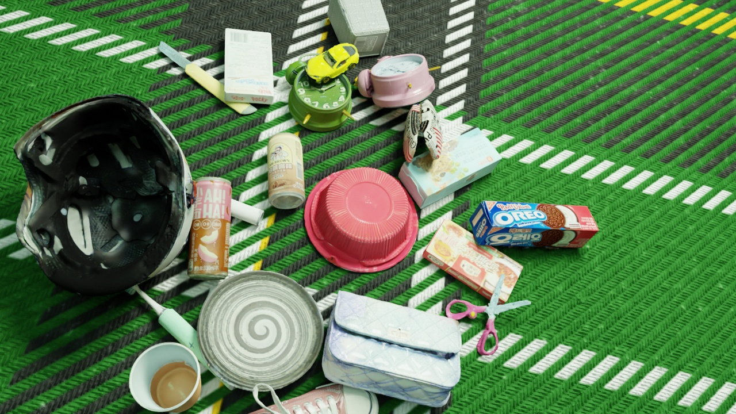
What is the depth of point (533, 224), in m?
0.861
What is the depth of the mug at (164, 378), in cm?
66.6
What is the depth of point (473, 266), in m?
0.857
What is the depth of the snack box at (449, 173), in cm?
92.9
